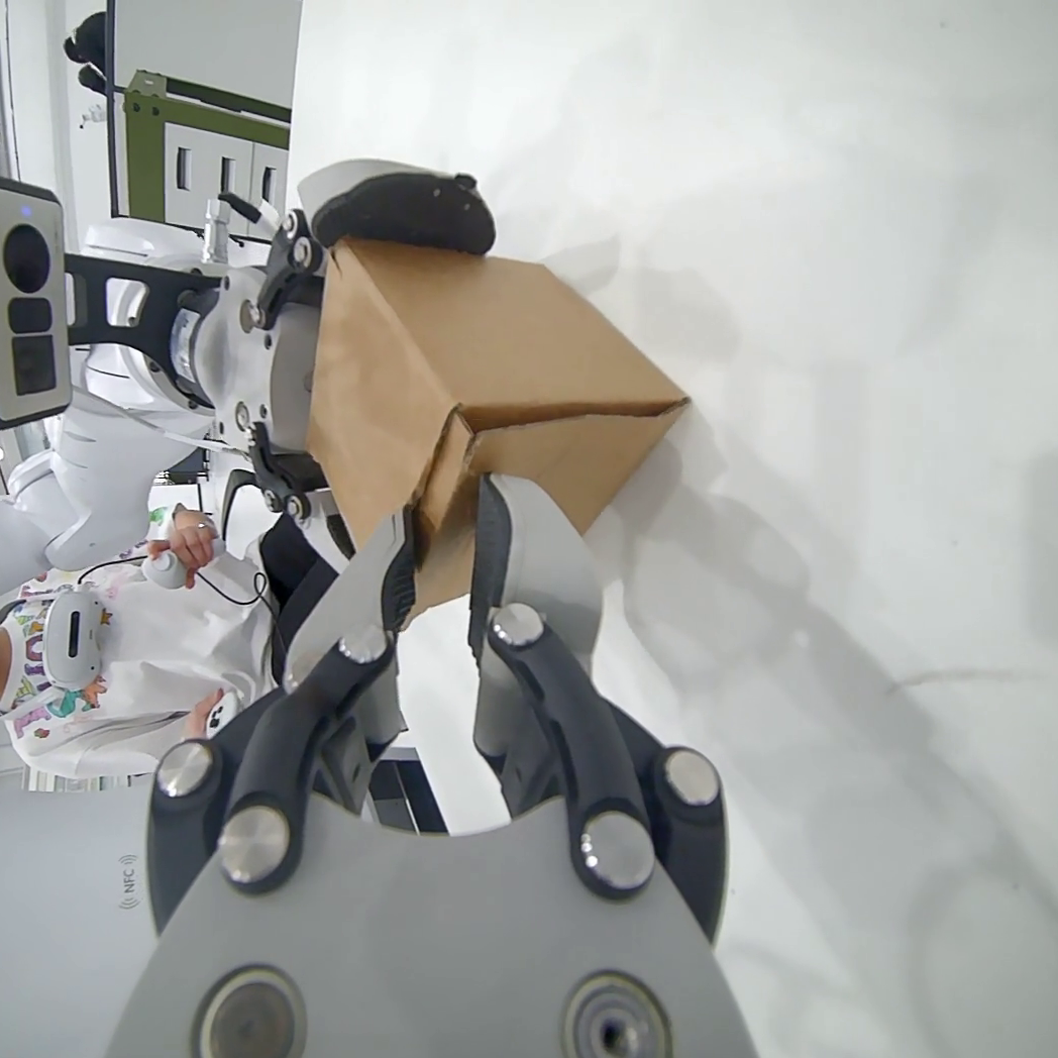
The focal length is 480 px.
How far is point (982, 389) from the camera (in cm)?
8.2
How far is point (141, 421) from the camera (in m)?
0.30
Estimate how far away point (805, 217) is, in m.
0.11
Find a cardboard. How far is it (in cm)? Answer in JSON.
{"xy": [454, 367], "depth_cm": 11.2}
